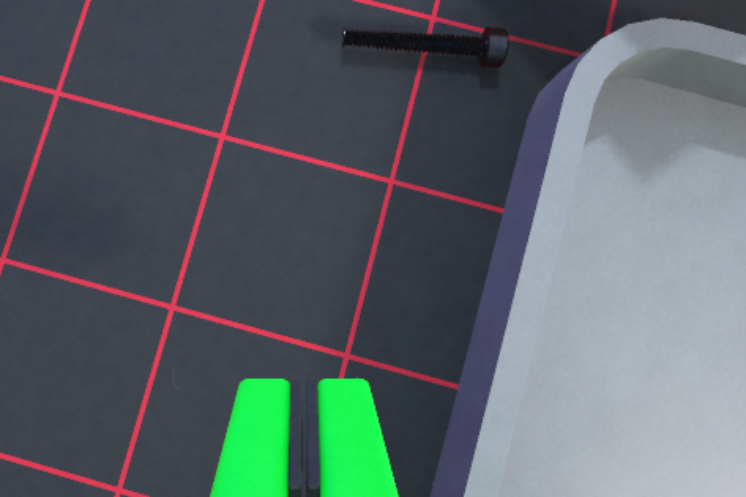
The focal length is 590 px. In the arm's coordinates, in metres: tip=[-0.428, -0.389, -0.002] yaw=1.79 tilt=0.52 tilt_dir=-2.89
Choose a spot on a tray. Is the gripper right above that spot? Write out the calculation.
Tray: pixel (644, 324)
Where the gripper would land: (307, 366)
Error right in the picture ≈ 0.079 m
Error up in the picture ≈ 0.010 m
Picture right, in the arm's axes = (cos(yaw), sin(yaw)) = (cos(1.79), sin(1.79)) = (-0.217, 0.976)
Picture up, in the arm's axes = (-sin(yaw), cos(yaw)) = (-0.976, -0.217)
Move = error right * picture right + error up * picture up = 0.079 * (-0.217, 0.976) + 0.010 * (-0.976, -0.217) = (-0.027, 0.075) m
Goal = tip + move = (-0.428, -0.389) + (-0.027, 0.075) = (-0.455, -0.314) m
Distance to move = sqrt((-0.027)^2 + 0.075^2) = 0.080 m
Lined up (within 0.02 m)? 0.080 >= 0.02, so no
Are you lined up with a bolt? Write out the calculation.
Bolt: pixel (456, 44)
Where the gripper would land: (307, 366)
Error right in the picture ≈ 0.037 m
Error up in the picture ≈ 0.078 m
Picture right, in the arm's axes = (cos(yaw), sin(yaw)) = (cos(1.79), sin(1.79)) = (-0.217, 0.976)
Picture up, in the arm's axes = (-sin(yaw), cos(yaw)) = (-0.976, -0.217)
Move = error right * picture right + error up * picture up = 0.037 * (-0.217, 0.976) + 0.078 * (-0.976, -0.217) = (-0.084, 0.019) m
Goal = tip + move = (-0.428, -0.389) + (-0.084, 0.019) = (-0.512, -0.370) m
Distance to move = sqrt((-0.084)^2 + 0.019^2) = 0.086 m
Lined up (within 0.02 m)? 0.086 >= 0.02, so no
